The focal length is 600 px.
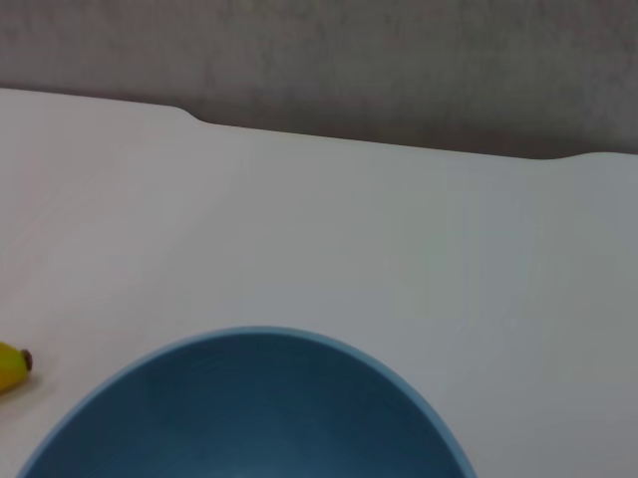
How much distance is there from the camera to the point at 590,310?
371 millimetres

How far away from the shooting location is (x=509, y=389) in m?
0.33

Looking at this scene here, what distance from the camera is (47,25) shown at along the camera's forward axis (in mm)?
619

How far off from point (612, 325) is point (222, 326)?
0.24 m

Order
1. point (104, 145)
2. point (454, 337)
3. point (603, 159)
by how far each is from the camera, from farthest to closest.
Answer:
1. point (104, 145)
2. point (603, 159)
3. point (454, 337)

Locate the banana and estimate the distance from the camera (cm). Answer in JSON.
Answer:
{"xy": [11, 366], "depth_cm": 34.3}

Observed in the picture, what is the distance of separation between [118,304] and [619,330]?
315 millimetres

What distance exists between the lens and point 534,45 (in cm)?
46.6

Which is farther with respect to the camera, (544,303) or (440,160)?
(440,160)

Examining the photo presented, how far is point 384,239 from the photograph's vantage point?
1.436ft

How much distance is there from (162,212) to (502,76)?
0.29 meters

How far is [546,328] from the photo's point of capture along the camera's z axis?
363 millimetres

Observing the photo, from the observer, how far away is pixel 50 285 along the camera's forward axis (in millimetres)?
427

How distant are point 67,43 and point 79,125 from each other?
0.300 ft

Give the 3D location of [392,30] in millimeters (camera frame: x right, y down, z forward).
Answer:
(54, -171, 495)

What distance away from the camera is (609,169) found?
483 mm

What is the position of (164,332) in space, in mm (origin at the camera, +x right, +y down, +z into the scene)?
(-102, 58, 384)

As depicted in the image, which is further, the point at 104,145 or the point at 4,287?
the point at 104,145
